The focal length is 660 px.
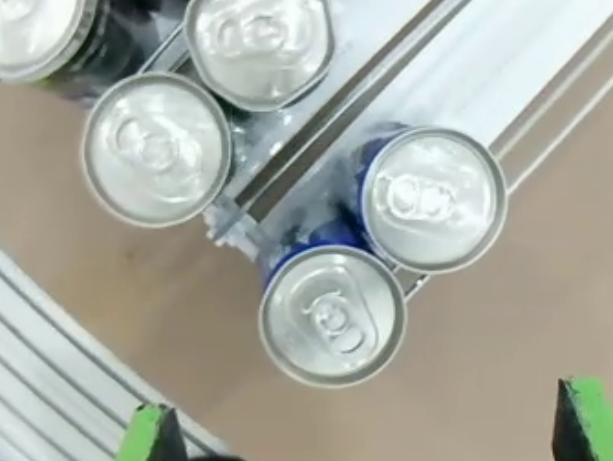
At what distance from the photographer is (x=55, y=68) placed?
216mm

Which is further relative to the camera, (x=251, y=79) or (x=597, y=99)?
(x=597, y=99)

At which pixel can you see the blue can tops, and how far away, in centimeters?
(434, 200), 22.5 centimeters

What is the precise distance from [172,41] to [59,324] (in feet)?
0.942

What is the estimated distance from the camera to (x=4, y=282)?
1.671ft

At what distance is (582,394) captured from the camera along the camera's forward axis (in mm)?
126

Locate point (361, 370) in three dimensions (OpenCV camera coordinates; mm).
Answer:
(19, 50, 235)

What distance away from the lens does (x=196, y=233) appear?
0.367 m

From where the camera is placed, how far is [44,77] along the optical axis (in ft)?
0.724

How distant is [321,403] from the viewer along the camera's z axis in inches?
15.02

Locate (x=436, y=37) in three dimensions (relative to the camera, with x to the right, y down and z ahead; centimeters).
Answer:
(6.9, -10.6, 34.9)

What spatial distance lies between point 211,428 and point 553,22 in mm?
310

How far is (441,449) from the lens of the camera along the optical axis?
1.277 ft

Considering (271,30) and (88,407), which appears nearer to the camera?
(271,30)

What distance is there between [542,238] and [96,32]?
271 mm

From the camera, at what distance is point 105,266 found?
36.7cm

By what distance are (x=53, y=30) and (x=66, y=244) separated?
18.0 centimetres

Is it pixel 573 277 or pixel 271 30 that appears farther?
pixel 573 277
